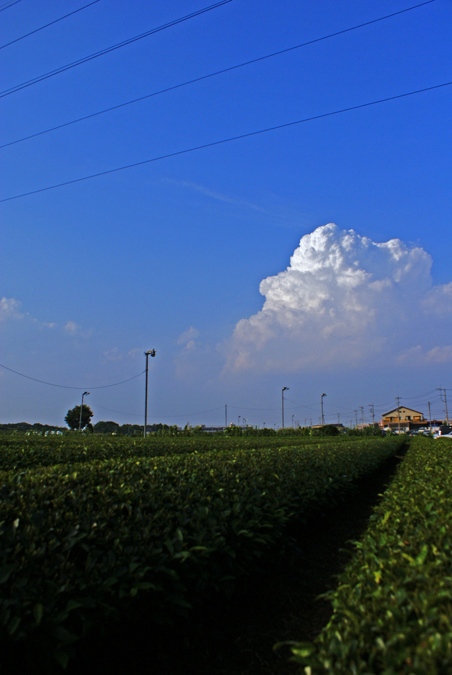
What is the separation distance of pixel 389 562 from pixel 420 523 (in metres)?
0.95

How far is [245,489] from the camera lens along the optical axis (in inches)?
176

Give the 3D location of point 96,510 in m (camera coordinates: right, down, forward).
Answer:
(-1.08, 1.44, 3.42)

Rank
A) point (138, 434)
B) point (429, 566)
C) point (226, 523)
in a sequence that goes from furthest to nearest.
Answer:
point (138, 434)
point (226, 523)
point (429, 566)

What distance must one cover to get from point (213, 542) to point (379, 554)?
4.16ft

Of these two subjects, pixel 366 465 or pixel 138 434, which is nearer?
pixel 366 465

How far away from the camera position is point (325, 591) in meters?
4.44

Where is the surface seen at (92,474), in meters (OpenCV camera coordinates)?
(-1.41, 1.46, 4.34)

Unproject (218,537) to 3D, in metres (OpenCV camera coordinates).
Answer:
(-0.06, 1.67, 3.42)

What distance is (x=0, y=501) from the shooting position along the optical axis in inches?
134

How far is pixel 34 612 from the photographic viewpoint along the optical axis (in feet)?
7.35

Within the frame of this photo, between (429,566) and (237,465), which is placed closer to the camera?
(429,566)

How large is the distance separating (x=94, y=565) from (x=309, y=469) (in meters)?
4.28

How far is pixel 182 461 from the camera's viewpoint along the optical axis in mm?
5770

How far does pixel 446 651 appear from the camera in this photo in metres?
1.55

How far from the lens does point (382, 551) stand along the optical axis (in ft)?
9.21

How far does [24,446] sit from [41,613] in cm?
877

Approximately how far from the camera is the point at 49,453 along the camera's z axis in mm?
9227

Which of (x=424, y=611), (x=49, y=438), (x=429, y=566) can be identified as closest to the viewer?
(x=424, y=611)

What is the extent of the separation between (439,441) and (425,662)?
16.8 metres

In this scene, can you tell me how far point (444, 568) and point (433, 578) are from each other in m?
0.19

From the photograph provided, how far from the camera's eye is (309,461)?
7.14m

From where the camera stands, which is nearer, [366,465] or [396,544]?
[396,544]
